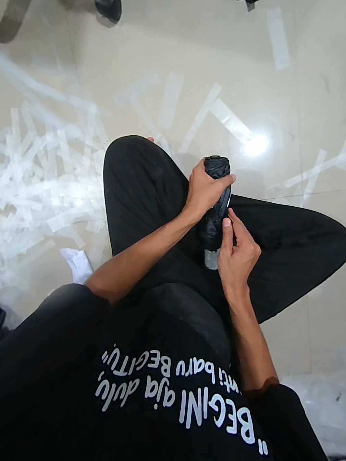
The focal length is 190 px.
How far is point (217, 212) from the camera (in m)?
0.394
